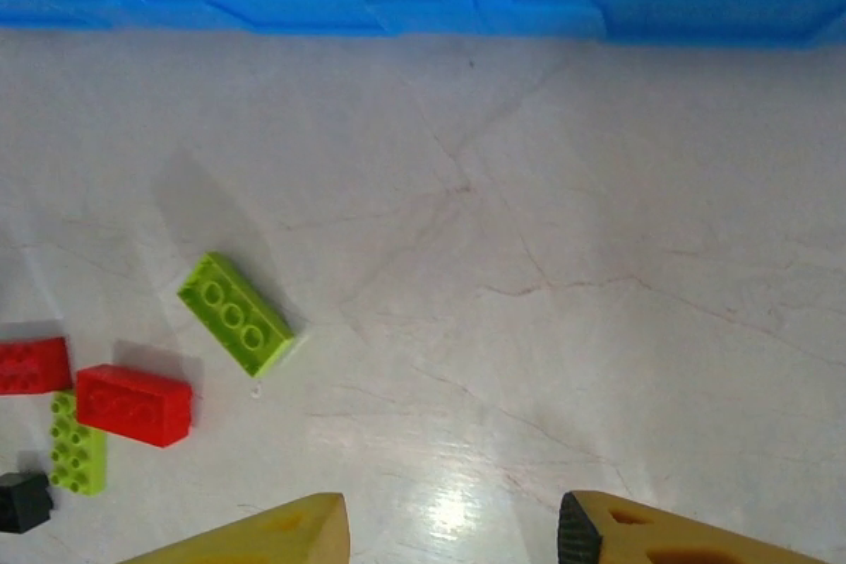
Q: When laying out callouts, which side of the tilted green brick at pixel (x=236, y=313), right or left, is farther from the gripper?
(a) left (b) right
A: (a)
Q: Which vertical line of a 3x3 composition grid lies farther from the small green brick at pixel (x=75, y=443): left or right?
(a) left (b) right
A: (b)
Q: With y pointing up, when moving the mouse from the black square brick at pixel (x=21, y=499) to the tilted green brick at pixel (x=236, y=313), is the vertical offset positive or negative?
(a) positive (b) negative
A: (a)
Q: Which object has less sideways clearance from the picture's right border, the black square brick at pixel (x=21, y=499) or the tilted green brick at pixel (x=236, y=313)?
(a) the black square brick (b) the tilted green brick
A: (b)
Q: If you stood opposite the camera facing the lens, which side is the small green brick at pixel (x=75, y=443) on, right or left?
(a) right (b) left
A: (a)
